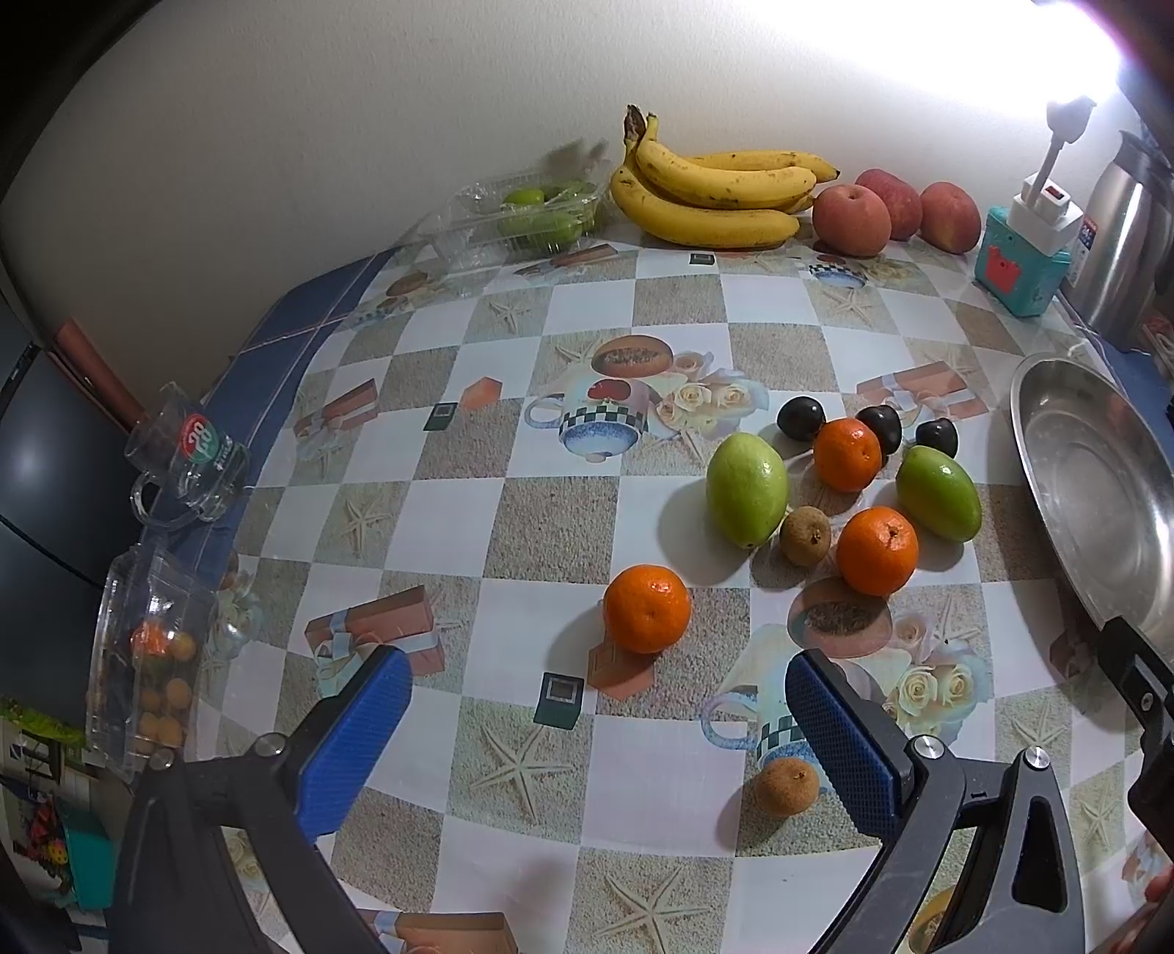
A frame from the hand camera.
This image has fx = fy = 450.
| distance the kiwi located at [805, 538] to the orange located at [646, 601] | 7.5 cm |
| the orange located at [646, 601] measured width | 3.5 cm |
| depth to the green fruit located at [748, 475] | 18.4 cm |
